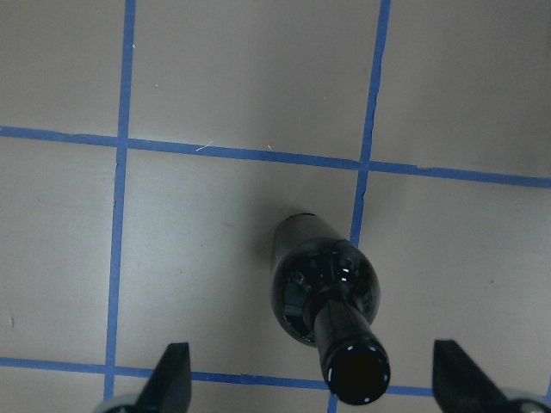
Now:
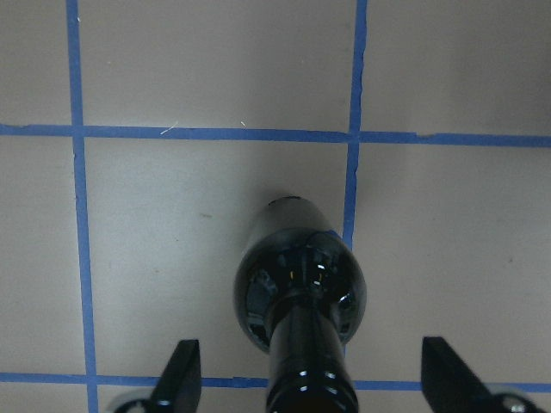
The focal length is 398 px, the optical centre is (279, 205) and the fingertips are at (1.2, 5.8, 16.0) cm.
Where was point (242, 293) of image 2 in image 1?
[280, 290]
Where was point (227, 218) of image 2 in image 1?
[248, 228]
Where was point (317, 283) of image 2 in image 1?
[344, 280]
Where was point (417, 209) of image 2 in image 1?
[414, 231]
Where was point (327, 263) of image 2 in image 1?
[351, 267]
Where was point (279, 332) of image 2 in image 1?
[321, 316]
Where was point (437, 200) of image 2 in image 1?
[432, 224]
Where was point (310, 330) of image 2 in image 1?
[345, 314]
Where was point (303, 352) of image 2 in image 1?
[344, 327]
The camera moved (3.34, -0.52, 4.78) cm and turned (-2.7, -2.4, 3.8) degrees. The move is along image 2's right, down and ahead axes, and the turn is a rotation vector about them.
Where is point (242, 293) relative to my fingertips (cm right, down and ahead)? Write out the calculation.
Match in image 1: (280, 290)
Lens distortion: small
Corrected for the turn = (280, 290) rotated by (2.7, 2.4, -3.8) degrees = (302, 270)
Shift in x = 302 - 242 = 60 px
Pixels from centre = 302 - 279 = 23 px
Depth = (focal length * move right - pixels from centre * move ahead) / shift = (398 * 3.34 - 23 * 4.78) / 60 = (1329.32 - 109.94) / 60 = 1219.38 / 60 = 20.3 cm
Right of the camera = (x - centre x) * depth / focal length = (242 - 279) * 20.3 / 398 = -1.9 cm
Down from the camera = (y - centre y) * depth / focal length = (293 - 205) * 20.3 / 398 = 4.5 cm
From the fingertips = (right, down, depth) - fingertips = (-1.9, 4.5, 20.3) - (1.2, 5.8, 16.0) = (-3.1, -1.3, 4.3) cm
Would closing now pinch that exact spot? no
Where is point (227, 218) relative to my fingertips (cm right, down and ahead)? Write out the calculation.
Match in image 1: (248, 228)
Lens distortion: small
Corrected for the turn = (248, 228) rotated by (2.7, 2.4, -3.8) degrees = (266, 211)
Shift in x = 266 - 227 = 39 px
Pixels from centre = 266 - 279 = -13 px
Depth = (focal length * move right - pixels from centre * move ahead) / shift = (398 * 3.34 - (-13) * 4.78) / 39 = (1329.32 - (-62.14)) / 39 = 1391.46 / 39 = 35.7 cm
Right of the camera = (x - centre x) * depth / focal length = (227 - 279) * 35.7 / 398 = -4.7 cm
Down from the camera = (y - centre y) * depth / focal length = (218 - 205) * 35.7 / 398 = 1.2 cm
From the fingertips = (right, down, depth) - fingertips = (-4.7, 1.2, 35.7) - (1.2, 5.8, 16.0) = (-5.9, -4.6, 19.7) cm
Would closing now pinch that exact spot? no
